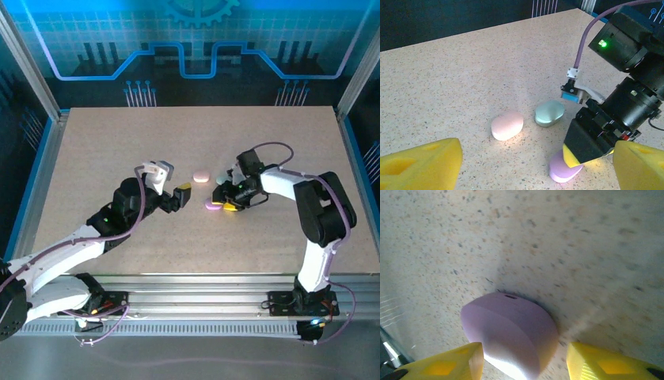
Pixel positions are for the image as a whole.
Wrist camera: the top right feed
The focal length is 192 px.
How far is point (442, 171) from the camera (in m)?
0.075
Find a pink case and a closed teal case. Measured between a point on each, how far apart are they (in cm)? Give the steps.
Pink case: pixel (507, 125), depth ~ 32.6 cm
Closed teal case: pixel (549, 113), depth ~ 35.4 cm
Difference in the image plane ~ 7.7 cm
Depth difference = 35.4 - 32.6 = 2.8 cm
Straight-line distance = sqrt(difference in the image plane**2 + depth difference**2) = sqrt(7.7**2 + 2.8**2) = 8.2 cm
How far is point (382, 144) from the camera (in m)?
0.303
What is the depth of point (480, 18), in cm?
58.1
